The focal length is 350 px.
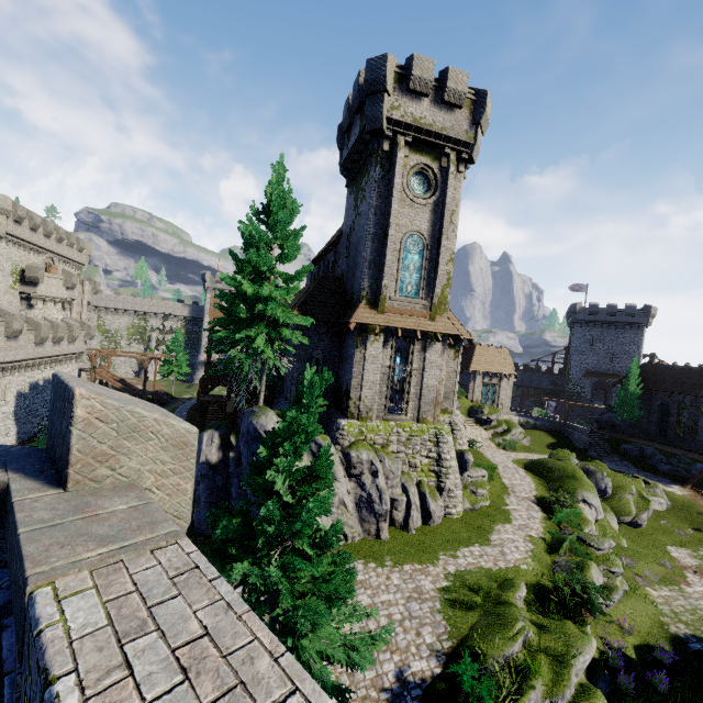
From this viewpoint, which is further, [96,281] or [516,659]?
[96,281]

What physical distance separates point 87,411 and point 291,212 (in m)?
16.0

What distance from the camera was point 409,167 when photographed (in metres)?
20.3

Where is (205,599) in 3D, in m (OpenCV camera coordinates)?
(-0.93, 1.58, 2.25)

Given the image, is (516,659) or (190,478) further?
(516,659)

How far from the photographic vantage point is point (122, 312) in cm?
7025

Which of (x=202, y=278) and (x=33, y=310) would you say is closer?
(x=33, y=310)

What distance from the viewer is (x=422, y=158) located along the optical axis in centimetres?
2052

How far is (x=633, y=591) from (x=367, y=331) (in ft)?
62.6

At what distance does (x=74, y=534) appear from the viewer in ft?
8.91

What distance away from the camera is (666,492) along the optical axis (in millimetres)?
30531

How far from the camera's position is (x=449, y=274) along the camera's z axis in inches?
859

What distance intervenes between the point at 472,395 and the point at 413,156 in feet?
101

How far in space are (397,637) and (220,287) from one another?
231 ft

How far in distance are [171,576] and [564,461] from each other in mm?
32805

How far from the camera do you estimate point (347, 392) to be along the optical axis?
20641 millimetres

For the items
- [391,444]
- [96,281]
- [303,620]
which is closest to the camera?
[303,620]

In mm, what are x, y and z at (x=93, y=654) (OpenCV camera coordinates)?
(-1323, 1555, 1806)

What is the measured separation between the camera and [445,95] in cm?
1989

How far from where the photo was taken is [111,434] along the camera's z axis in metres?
3.56

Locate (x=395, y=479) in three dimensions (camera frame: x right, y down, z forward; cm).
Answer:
(242, 695, 1909)

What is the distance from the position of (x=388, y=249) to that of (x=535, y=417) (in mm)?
37339

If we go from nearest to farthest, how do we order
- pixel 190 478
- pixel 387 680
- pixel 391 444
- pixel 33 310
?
pixel 190 478, pixel 387 680, pixel 391 444, pixel 33 310
